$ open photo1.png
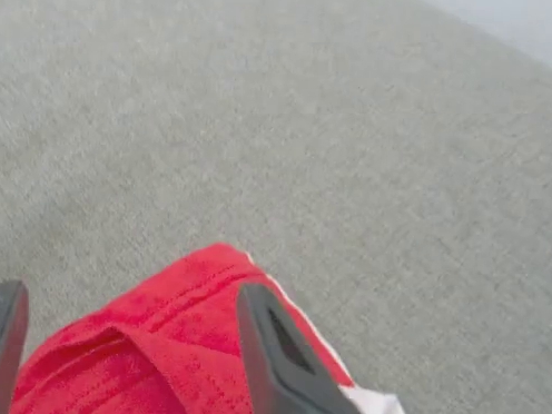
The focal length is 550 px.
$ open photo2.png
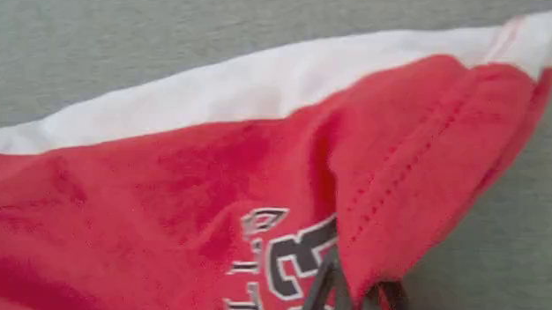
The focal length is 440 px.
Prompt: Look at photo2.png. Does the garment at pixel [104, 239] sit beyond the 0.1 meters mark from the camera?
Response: yep

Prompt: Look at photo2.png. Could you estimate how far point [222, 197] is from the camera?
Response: Around 0.167 meters.

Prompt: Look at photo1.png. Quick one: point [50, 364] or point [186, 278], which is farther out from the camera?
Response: point [186, 278]

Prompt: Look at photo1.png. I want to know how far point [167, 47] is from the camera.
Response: That's 0.348 meters.

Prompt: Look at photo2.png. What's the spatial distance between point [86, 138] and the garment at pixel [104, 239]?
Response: Looks like 0.045 meters.

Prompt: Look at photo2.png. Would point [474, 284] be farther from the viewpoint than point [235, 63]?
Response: nope

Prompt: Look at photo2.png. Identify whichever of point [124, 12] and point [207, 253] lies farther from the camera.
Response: It's point [124, 12].

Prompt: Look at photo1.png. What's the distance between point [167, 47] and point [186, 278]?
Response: Estimated: 0.195 meters.

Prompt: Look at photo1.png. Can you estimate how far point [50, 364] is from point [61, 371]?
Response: That's roughly 0.004 meters.

